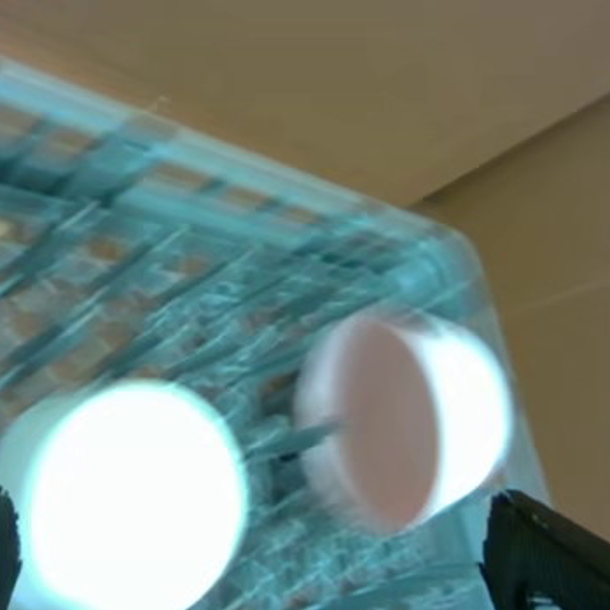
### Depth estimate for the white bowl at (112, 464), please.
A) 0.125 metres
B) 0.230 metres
B

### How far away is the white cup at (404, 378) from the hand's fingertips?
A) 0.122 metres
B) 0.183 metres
B

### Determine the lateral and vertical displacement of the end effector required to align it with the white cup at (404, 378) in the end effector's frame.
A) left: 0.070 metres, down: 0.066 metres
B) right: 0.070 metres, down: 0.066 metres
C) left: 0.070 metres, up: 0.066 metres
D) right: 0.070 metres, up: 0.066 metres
B

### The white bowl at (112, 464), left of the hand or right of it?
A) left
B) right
A

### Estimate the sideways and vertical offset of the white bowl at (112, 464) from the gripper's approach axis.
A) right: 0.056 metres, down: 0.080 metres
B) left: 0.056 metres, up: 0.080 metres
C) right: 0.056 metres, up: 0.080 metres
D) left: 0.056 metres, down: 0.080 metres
D

